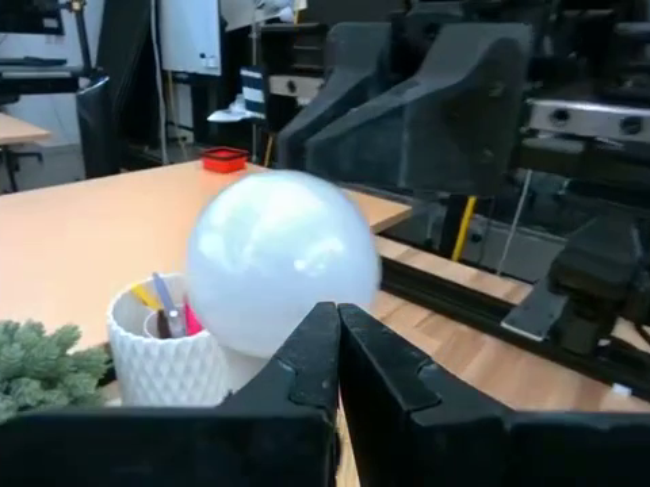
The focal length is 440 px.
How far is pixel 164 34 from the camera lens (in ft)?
11.482

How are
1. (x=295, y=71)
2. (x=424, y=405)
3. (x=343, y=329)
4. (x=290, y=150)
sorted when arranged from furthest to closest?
(x=295, y=71), (x=290, y=150), (x=343, y=329), (x=424, y=405)

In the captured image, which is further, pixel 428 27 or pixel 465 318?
pixel 465 318

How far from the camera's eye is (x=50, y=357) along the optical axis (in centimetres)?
31.3

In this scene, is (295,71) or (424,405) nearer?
(424,405)

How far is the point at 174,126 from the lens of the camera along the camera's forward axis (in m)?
3.993

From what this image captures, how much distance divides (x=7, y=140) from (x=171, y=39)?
2.142m

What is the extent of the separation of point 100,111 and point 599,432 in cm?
187.6

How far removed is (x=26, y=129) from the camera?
192.9 centimetres

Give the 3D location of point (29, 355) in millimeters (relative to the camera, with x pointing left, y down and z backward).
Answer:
(221, 83, -305)

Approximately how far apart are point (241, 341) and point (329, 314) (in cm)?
3.9

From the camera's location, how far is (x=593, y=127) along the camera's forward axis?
15.7 centimetres

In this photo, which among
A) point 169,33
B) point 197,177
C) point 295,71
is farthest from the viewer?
point 169,33

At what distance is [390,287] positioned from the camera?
712 millimetres

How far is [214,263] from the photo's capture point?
120 millimetres

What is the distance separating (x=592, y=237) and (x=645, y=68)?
17.04 inches

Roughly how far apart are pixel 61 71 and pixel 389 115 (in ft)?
10.459

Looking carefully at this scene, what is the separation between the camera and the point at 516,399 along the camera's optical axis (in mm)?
505

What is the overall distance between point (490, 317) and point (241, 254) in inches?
23.16

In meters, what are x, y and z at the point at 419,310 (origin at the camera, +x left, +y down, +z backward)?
(-0.137, 0.100, -0.664)

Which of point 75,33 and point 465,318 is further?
point 75,33

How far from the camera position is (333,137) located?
136 millimetres

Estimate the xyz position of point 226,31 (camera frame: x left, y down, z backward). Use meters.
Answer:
(0.774, -1.659, -3.375)
